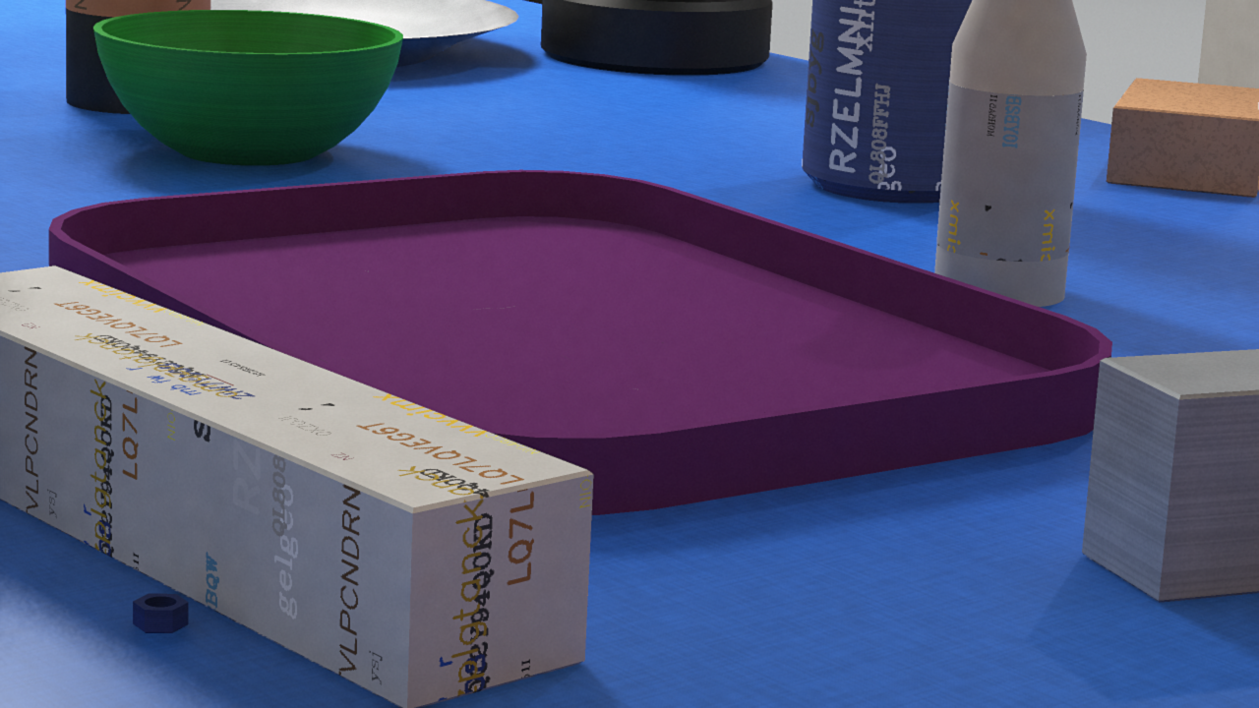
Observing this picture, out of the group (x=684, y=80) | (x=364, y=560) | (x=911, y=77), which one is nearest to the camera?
(x=364, y=560)

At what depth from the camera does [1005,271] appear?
850 mm

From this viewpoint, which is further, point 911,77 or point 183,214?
point 911,77

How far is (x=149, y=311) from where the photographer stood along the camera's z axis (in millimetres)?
632

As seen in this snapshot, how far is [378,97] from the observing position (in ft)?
3.370

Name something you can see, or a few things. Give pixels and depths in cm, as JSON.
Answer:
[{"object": "nut", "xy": [160, 613], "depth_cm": 54.1}, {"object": "tray", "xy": [610, 324], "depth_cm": 79.4}]

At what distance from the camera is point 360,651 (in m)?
0.517

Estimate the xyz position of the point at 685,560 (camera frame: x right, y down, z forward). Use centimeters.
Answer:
(1.2, 4.6, 60.2)

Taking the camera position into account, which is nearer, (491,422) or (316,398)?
(316,398)

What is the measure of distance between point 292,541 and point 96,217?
0.341m

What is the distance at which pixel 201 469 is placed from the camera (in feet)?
1.808

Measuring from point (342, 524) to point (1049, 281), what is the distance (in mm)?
393

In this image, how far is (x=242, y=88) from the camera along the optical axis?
98.2 centimetres

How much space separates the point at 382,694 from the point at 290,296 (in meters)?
0.312

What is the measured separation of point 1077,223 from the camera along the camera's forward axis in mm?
988

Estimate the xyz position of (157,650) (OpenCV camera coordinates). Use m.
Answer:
(-0.093, 0.059, 0.533)

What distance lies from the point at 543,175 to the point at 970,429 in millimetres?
286

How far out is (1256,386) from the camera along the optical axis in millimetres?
586
